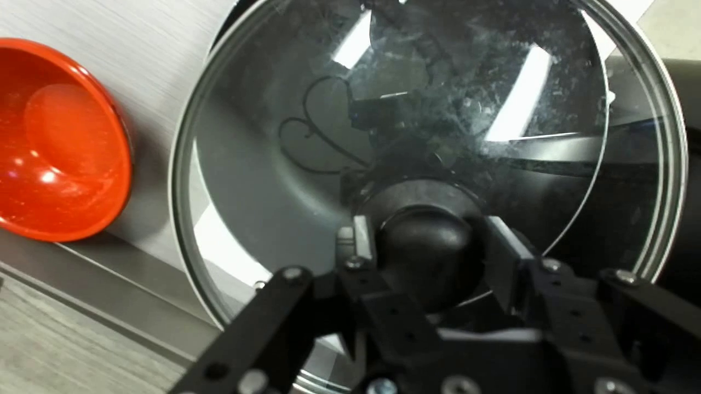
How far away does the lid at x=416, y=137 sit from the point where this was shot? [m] Somewhere near 0.174 m.
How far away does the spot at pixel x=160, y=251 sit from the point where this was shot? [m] Somewhere near 0.401 m.
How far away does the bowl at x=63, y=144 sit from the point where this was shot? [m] Somewhere near 0.364 m.
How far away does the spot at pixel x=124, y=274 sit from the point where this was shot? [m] Somewhere near 0.367 m.
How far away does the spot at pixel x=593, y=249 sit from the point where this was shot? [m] Somewhere near 0.190 m.
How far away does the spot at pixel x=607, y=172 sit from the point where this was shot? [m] Somewhere near 0.181 m.
